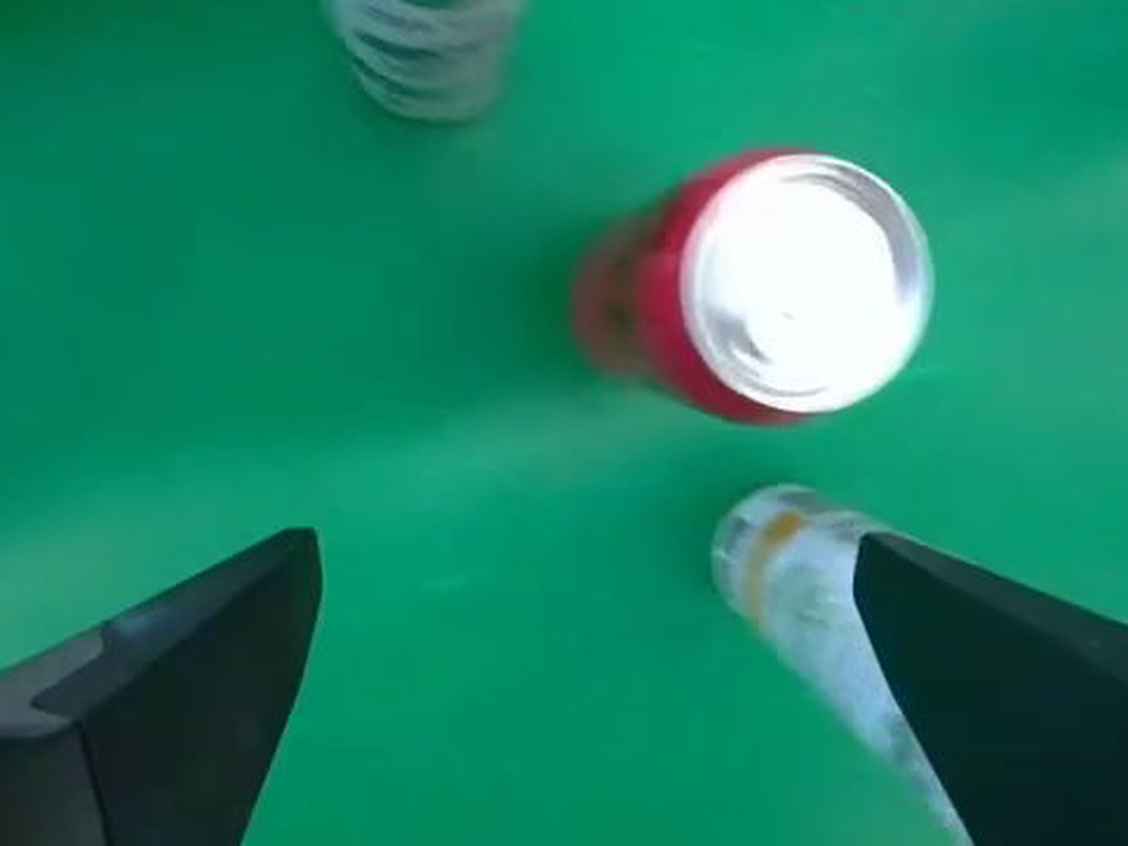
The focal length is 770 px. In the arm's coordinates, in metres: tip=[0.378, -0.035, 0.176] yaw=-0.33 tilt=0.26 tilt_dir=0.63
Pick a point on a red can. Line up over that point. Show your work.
Red can: at (762, 283)
Spot straight below the gripper: (479, 418)
Gap right in the picture ≈ 0.050 m
Gap up in the picture ≈ 0.043 m
Picture right, in the arm's axes = (cos(yaw), sin(yaw)) = (cos(-0.33), sin(-0.33)) = (0.946, -0.324)
Picture up, in the arm's axes = (-sin(yaw), cos(yaw)) = (0.324, 0.946)
Move = gap right · picture right + gap up · picture up = 0.050 · (0.946, -0.324) + 0.043 · (0.324, 0.946) = (0.061, 0.024) m
Target = tip + move = (0.378, -0.035) + (0.061, 0.024) = (0.439, -0.011) m
Distance to move = √(0.061² + 0.024²) = 0.066 m
Lined up to begin with (within 0.02 m)? 0.066 ≥ 0.02, so no
